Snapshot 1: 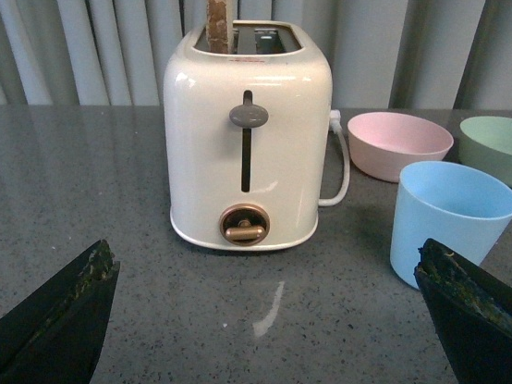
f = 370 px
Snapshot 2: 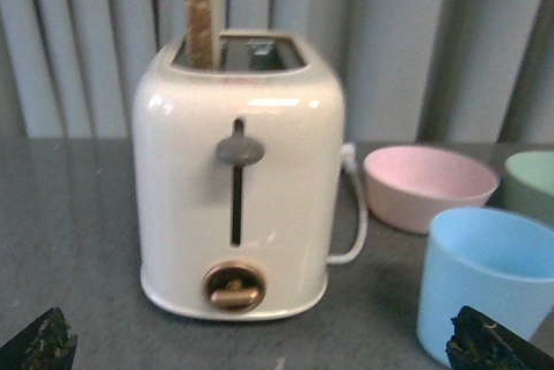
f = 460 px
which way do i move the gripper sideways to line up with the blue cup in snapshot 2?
Right
